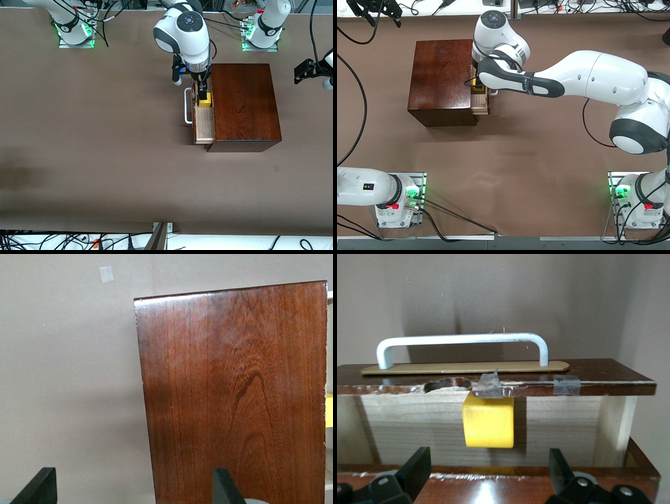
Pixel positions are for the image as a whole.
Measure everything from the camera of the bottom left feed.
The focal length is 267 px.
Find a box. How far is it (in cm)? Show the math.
Location: (231, 397)
Edges: (146, 413), (325, 396)
Span in pixels = sqrt((325 - 146)^2 + (413 - 396)^2) = 180 px
Physical span: about 25.5 cm
Distance = focal length * physical span / span in pixels = 267 * 25.5 / 180 = 37.8 cm
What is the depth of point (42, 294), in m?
0.54
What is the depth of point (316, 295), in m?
0.35
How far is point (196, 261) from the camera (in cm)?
53.8
